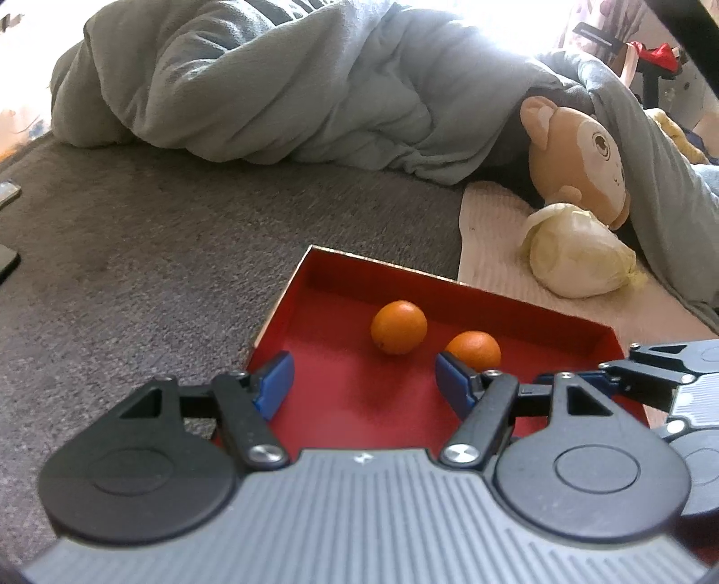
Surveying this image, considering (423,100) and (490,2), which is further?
(490,2)

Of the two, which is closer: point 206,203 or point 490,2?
point 206,203

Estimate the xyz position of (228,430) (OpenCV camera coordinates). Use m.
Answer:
(-0.033, 0.037, 0.070)

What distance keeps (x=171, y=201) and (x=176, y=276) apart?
0.366ft

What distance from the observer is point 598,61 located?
0.38 metres

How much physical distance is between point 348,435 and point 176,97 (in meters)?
0.29

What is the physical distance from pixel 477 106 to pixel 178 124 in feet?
1.10

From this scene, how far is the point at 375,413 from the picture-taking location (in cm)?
16.2

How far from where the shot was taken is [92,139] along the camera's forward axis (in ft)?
1.08

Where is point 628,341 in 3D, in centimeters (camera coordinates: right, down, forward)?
(25.3, 6.1, 24.2)

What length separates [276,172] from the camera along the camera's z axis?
349 millimetres

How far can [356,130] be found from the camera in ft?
1.20

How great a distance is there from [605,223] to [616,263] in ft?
0.41

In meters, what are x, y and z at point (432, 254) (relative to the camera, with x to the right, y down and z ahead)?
(0.060, -0.020, 0.288)

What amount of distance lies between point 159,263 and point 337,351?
0.486 ft

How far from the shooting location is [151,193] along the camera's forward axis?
0.28 meters

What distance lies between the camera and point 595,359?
212 mm

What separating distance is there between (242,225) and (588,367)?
30.3 centimetres

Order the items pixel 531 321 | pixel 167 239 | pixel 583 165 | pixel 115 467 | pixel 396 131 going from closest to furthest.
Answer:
pixel 115 467 < pixel 531 321 < pixel 167 239 < pixel 583 165 < pixel 396 131

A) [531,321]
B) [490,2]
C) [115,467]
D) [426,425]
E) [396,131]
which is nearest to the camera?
[115,467]

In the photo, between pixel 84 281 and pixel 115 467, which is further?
pixel 84 281

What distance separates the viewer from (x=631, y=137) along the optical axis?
34.5 cm

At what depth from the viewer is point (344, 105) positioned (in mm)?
330
